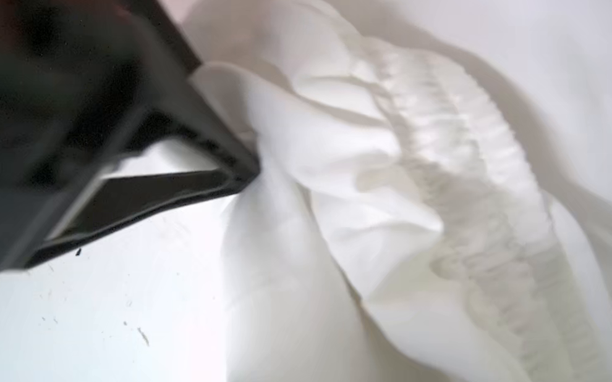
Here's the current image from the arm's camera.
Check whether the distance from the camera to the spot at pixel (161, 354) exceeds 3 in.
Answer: Yes.
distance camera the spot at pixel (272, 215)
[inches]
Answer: 5.3 in.
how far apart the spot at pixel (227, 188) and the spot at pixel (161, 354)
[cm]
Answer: 9.8 cm.
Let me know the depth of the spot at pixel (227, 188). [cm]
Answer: 14.0 cm.
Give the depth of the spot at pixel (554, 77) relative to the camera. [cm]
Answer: 13.8 cm.
